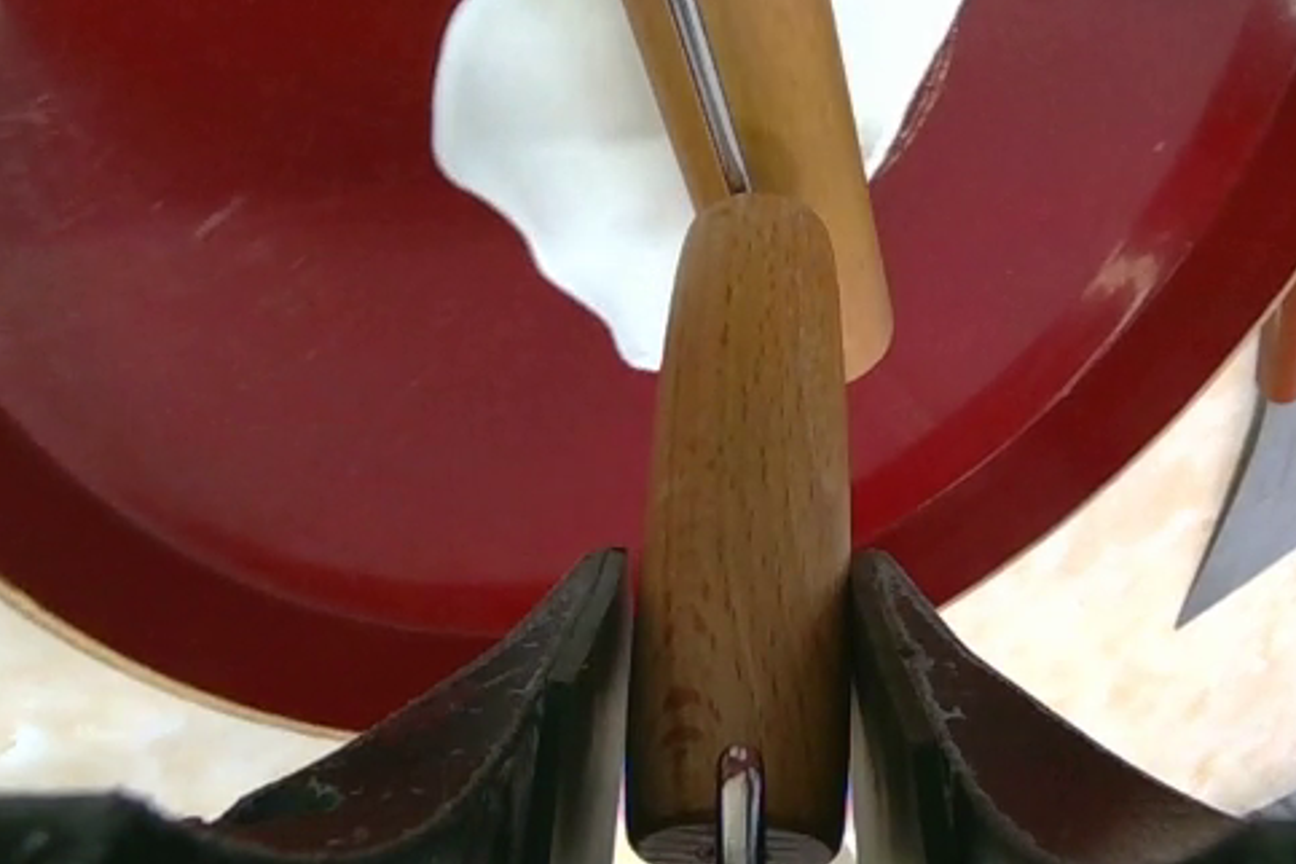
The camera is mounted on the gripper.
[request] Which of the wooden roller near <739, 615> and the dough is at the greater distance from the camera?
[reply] dough
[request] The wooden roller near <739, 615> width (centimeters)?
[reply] 2.4
